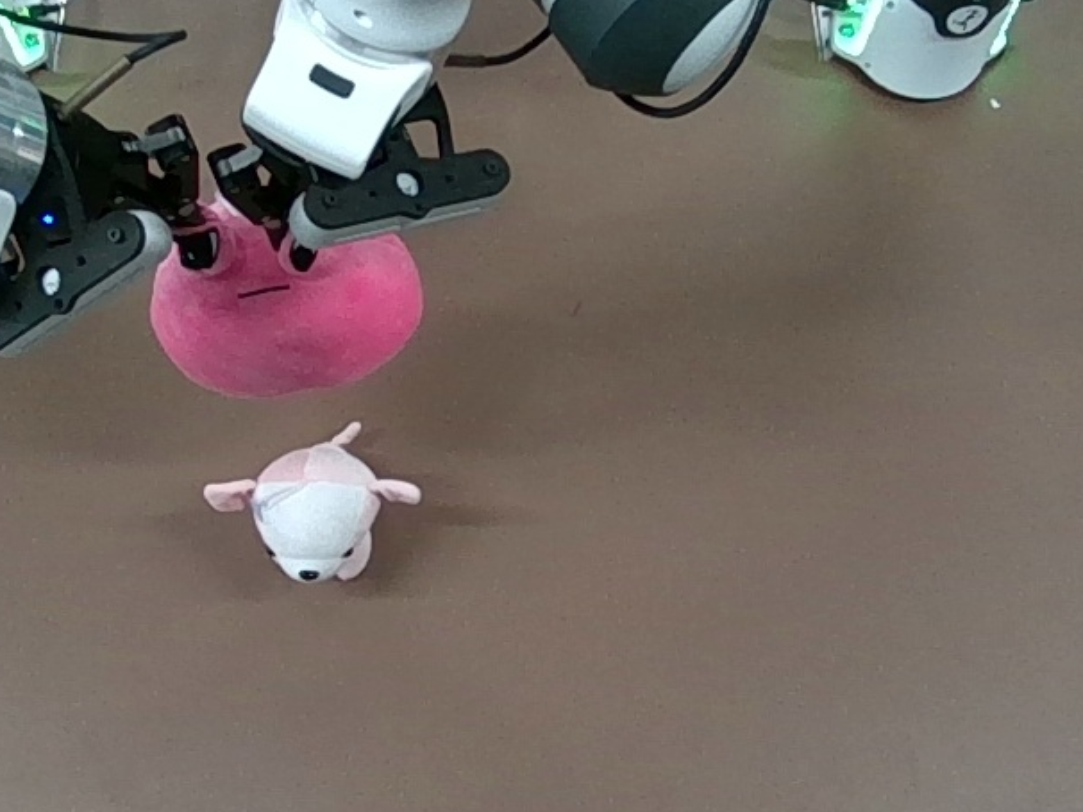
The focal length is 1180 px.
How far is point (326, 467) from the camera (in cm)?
95.4
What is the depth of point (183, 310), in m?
0.824
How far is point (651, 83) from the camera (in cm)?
54.7
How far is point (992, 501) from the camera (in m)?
1.112
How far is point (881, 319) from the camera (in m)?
1.186
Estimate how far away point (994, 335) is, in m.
1.177
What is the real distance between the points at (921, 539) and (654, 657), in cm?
27.8
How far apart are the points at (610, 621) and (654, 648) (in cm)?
4.7
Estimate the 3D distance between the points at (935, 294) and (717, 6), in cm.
78.4
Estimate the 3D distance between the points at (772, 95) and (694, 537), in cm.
51.8
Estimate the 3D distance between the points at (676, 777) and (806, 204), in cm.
61.0
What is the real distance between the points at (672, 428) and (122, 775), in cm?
60.5
